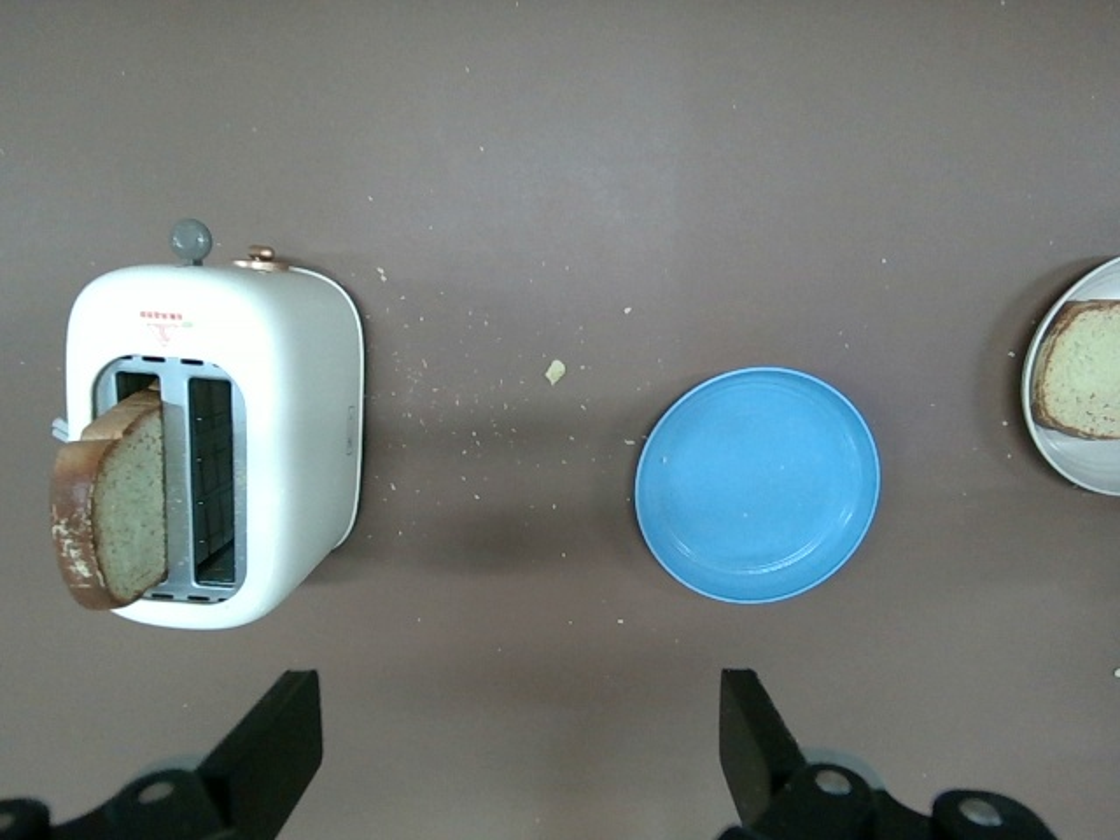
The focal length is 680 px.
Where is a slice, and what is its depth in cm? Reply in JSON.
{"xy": [107, 485], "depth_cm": 34.7}
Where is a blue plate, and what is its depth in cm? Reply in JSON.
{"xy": [756, 494], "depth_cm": 56.6}
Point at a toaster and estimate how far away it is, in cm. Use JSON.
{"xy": [251, 345], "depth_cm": 38.4}
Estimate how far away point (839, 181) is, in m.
0.521
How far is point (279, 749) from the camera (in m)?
0.128
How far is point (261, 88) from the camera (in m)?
0.504
